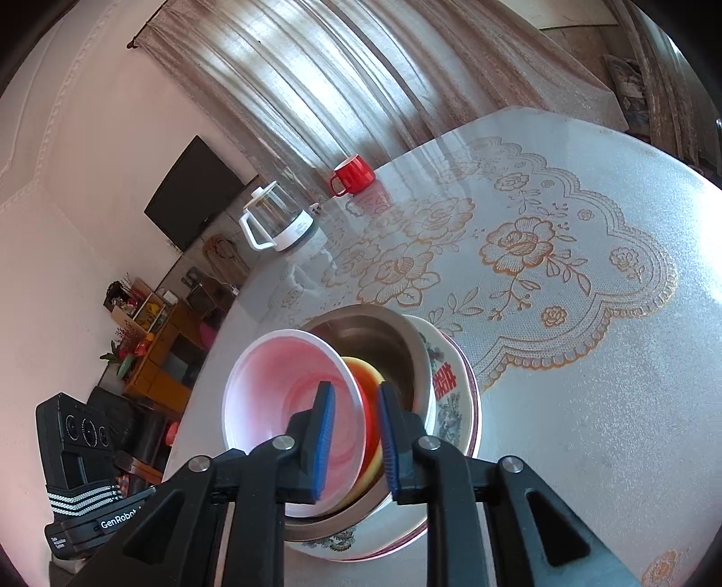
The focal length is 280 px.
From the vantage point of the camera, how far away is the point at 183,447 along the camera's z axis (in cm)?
39.1

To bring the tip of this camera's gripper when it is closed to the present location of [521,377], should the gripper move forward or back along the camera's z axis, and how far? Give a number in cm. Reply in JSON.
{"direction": "forward", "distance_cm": 3.7}

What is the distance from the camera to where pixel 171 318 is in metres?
2.542

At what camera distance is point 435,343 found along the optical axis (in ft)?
0.609

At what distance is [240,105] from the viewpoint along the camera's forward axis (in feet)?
4.457

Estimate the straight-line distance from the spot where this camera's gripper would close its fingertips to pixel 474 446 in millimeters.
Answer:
73

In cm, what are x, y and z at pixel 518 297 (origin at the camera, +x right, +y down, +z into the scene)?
(14.0, -1.5, 20.9)

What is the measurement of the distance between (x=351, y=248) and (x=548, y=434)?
1.368ft

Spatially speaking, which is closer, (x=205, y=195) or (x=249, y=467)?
(x=249, y=467)

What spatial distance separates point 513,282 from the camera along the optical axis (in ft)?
0.728

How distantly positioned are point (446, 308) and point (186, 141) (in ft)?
7.609

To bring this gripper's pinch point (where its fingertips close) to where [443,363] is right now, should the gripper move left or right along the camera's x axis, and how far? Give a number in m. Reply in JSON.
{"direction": "right", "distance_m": 0.056}

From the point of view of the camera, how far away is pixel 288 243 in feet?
2.259

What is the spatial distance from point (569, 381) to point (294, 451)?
0.173 meters

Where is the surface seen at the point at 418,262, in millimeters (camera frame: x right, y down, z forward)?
(78, -65, 330)

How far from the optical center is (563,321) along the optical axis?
6.60 inches

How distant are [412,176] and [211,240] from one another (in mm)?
2158

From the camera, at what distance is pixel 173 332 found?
2514 mm

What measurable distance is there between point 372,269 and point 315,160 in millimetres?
1652

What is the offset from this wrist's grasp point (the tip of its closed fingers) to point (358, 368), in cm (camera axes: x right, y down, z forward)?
(0.1, -0.7, 2.4)

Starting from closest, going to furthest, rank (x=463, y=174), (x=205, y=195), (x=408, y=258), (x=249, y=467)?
(x=249, y=467), (x=408, y=258), (x=463, y=174), (x=205, y=195)

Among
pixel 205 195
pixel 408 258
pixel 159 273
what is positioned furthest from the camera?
pixel 159 273

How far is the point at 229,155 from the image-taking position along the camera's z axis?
165.8 cm

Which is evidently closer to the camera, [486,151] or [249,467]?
[249,467]

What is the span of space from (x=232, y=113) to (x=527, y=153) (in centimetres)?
190.9

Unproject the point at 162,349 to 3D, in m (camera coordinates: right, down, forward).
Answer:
(-1.986, 0.350, 2.345)

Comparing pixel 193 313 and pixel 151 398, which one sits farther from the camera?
pixel 193 313
